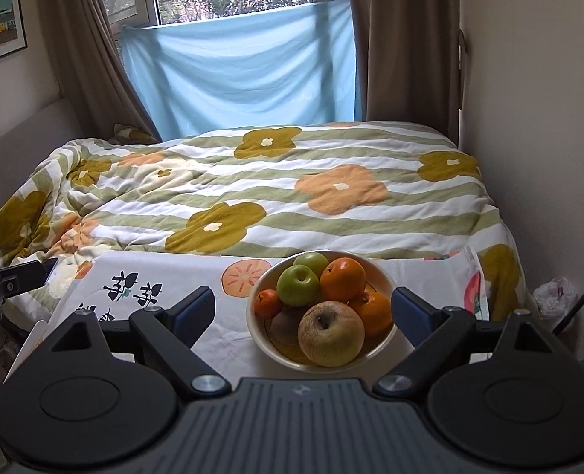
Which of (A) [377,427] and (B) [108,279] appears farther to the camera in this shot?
(B) [108,279]

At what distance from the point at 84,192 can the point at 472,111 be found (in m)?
1.707

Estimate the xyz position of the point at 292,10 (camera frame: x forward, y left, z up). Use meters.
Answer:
(1.285, 0.005, 1.117)

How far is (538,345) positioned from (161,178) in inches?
50.44

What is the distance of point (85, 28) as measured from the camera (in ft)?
3.867

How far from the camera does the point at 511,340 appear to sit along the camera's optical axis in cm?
6.6

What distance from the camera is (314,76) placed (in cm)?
150.5

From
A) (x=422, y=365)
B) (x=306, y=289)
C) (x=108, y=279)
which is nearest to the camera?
(x=422, y=365)

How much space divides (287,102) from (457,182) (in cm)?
105.1

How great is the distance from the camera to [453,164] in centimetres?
98.5

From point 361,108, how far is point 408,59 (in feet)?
1.229

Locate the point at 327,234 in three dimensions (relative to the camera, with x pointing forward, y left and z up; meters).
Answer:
(0.837, -0.093, 0.006)

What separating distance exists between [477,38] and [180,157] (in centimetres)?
137.8

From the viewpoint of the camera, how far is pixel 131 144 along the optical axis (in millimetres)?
1619

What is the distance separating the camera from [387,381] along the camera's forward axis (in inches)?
2.35

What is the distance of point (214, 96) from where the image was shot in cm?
159.8

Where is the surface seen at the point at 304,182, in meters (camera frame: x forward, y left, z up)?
(1.034, -0.042, 0.178)

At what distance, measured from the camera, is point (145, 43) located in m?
1.403

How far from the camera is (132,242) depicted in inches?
36.26

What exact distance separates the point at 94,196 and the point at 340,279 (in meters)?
1.162

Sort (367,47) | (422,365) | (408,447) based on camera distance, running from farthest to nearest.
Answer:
(367,47)
(422,365)
(408,447)

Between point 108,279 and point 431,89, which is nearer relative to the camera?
point 108,279

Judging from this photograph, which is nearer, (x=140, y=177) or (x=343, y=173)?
(x=343, y=173)
